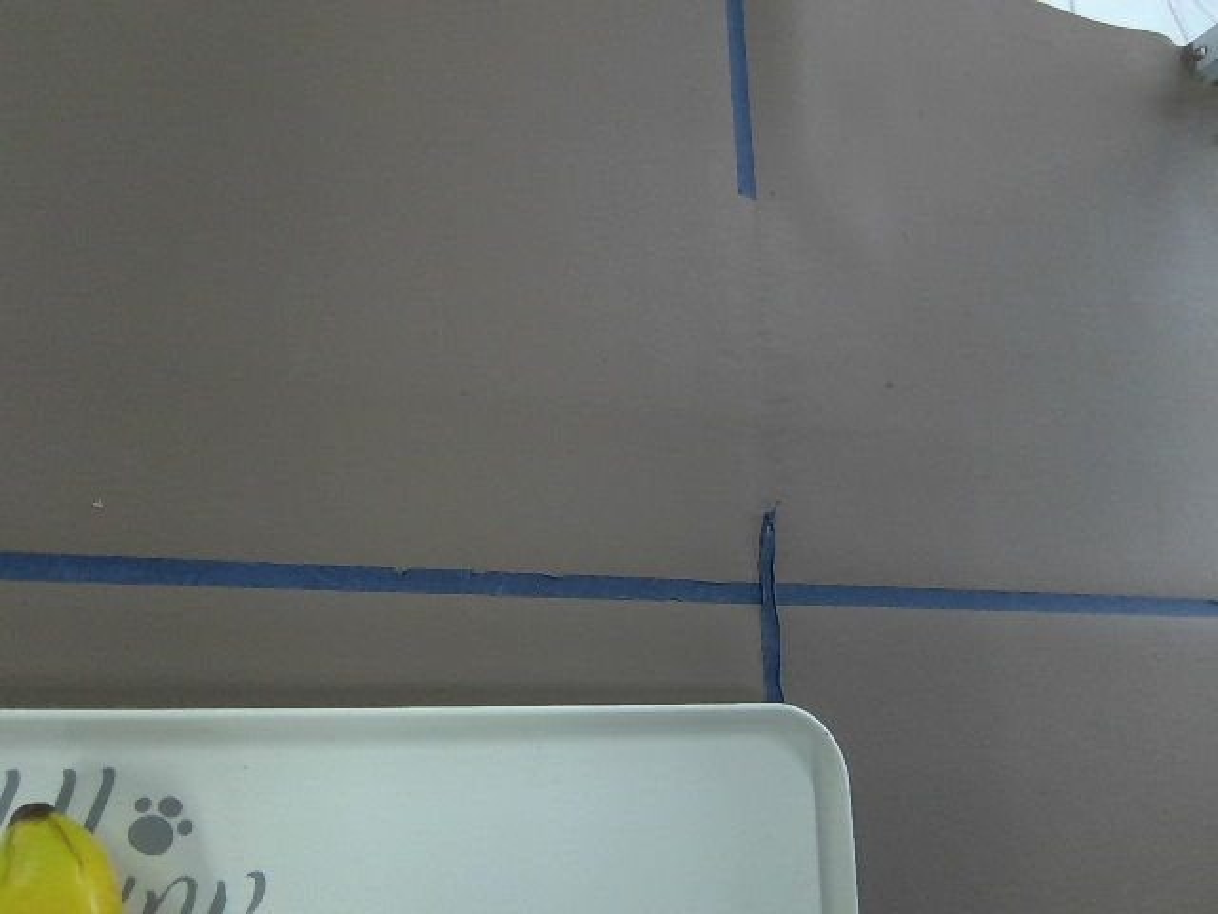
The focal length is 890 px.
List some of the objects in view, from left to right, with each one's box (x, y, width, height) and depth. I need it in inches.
white plastic tray: [0, 705, 856, 209]; 14.2 in
yellow toy banana: [0, 804, 122, 110]; 10.3 in

